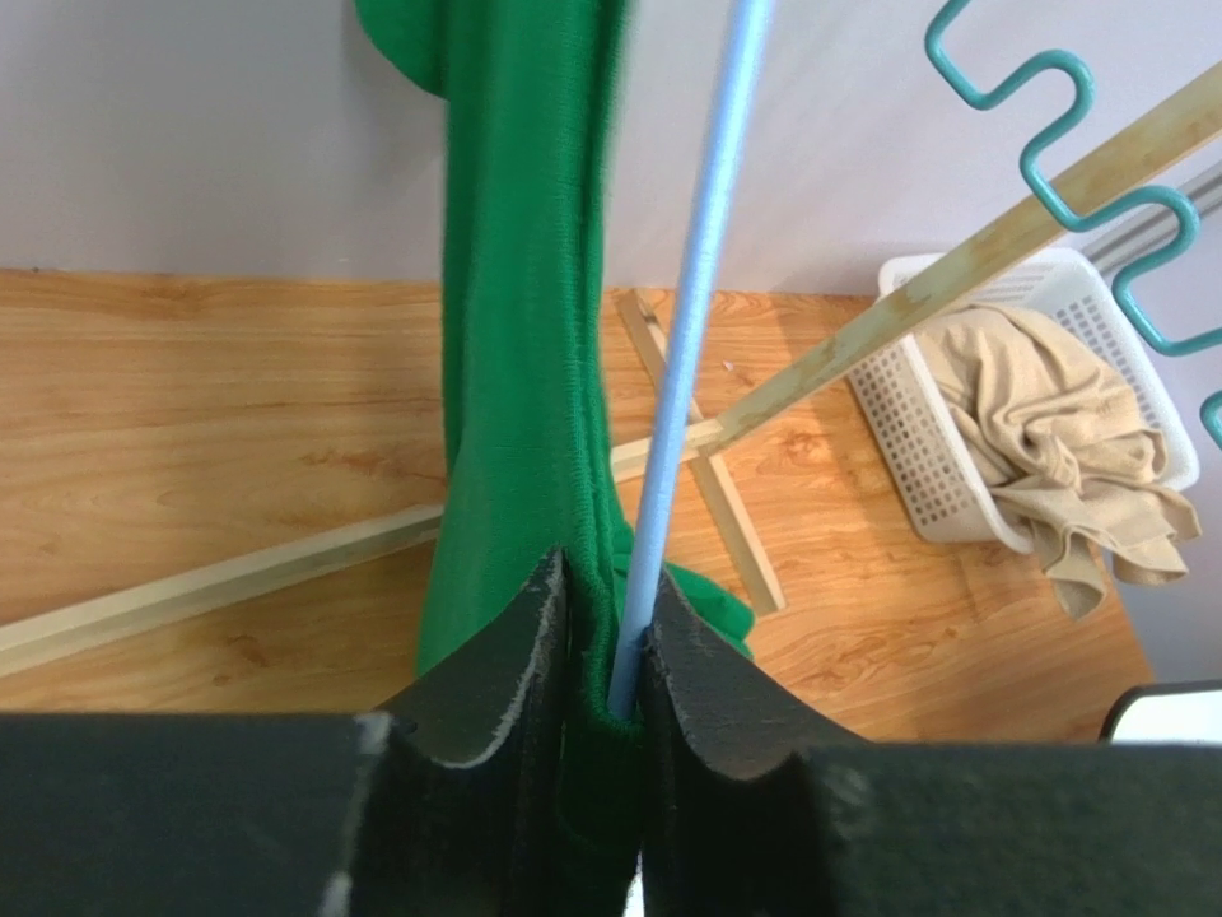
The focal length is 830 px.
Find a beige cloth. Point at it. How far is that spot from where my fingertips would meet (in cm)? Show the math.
Where the fingertips would meet: pixel (600, 572), depth ≈ 14.9 cm
Beige cloth: pixel (1066, 447), depth ≈ 72.5 cm
Ahead = object depth - fingertip depth = 72.5 - 14.9 = 57.6 cm
Right of the fingertips ≈ 40.8 cm
Down from the fingertips ≈ -3.5 cm
Distance = √(ahead² + right² + down²) = √(57.6² + 40.8² + (-3.5)²) = 70.7 cm
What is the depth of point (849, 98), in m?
0.523
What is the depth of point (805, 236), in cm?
68.1
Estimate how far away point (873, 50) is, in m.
0.487
